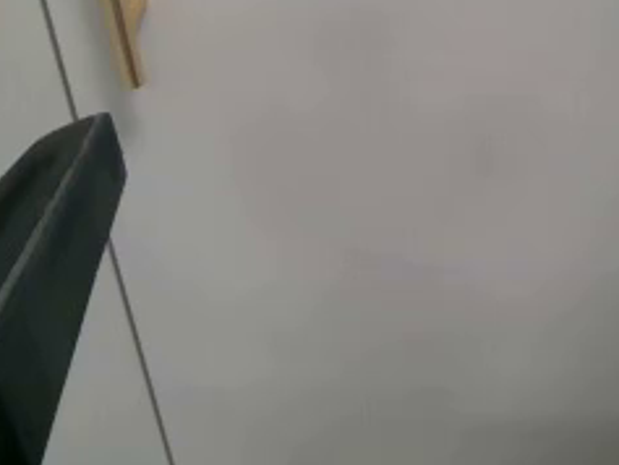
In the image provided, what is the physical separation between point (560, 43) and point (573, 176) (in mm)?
67

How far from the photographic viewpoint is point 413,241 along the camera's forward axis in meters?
0.392

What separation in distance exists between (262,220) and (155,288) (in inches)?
2.92

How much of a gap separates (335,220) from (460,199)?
0.058m

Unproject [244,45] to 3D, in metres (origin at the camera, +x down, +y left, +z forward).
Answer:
(-0.074, 0.025, 0.331)

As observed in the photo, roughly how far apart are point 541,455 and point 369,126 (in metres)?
0.255

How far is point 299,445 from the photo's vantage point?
1.677ft

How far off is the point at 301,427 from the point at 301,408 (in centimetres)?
1.9

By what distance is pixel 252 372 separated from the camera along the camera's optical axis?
46.8cm

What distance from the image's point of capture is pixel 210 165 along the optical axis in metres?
0.374

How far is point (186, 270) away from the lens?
41.9 centimetres

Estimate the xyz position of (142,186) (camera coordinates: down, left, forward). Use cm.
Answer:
(-2.1, 7.4, 38.6)

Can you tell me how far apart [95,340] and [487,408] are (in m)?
0.216

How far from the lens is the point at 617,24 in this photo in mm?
308

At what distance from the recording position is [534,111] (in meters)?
0.337

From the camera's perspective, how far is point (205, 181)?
380mm

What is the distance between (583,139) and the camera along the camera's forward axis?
0.344 m

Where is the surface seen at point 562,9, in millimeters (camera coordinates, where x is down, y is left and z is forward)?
(-84, -95, 306)
